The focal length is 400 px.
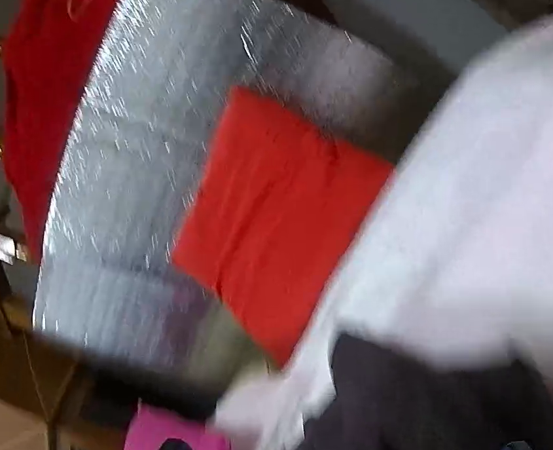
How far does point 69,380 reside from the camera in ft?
3.07

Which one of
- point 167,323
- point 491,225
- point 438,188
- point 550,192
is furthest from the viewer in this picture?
point 167,323

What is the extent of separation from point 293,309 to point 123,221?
17.54 inches

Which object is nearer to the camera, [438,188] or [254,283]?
[438,188]

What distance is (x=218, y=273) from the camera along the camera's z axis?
77.6 cm

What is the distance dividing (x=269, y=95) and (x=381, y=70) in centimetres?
21.0

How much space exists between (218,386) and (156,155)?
621 millimetres

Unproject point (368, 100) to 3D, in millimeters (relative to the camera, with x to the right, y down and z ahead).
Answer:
(162, -240, 720)

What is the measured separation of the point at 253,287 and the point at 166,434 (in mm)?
290

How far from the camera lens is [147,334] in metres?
0.95

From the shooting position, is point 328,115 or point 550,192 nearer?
point 550,192

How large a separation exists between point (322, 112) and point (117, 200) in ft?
1.48

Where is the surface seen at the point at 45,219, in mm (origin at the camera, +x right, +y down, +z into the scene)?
(-542, -47, 838)

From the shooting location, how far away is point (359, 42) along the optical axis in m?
0.68

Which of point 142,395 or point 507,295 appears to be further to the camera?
point 142,395

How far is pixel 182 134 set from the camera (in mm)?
773

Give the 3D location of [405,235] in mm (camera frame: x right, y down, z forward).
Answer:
(135, 8, 410)

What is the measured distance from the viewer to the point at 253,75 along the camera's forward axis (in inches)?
28.35

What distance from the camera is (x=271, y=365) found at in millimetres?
687

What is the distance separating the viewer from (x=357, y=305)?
44.2 cm

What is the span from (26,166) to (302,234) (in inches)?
25.93

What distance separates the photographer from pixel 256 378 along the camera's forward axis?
0.65 m

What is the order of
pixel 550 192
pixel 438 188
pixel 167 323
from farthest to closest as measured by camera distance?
pixel 167 323
pixel 438 188
pixel 550 192
